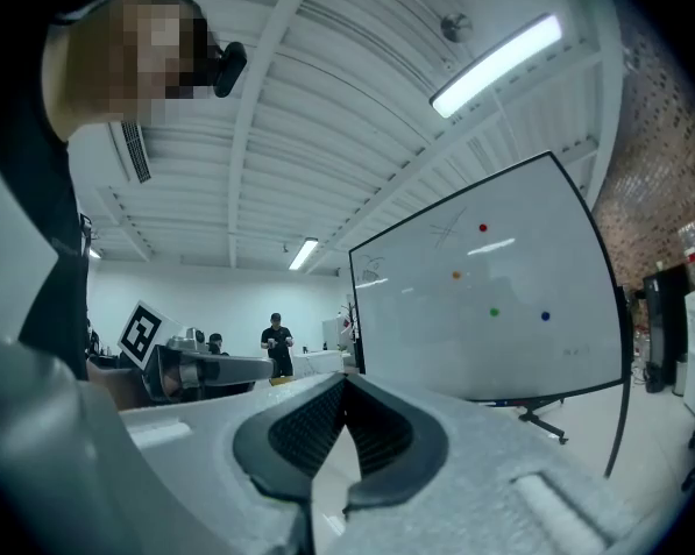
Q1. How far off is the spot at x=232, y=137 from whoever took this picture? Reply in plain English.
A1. It's about 4.1 feet away.

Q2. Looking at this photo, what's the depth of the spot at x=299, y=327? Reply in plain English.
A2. 12.3 feet or so.

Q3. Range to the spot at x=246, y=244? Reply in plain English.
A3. Looks like 10.0 feet.

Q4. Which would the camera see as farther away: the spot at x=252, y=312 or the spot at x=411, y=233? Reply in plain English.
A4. The spot at x=252, y=312, I'd say.

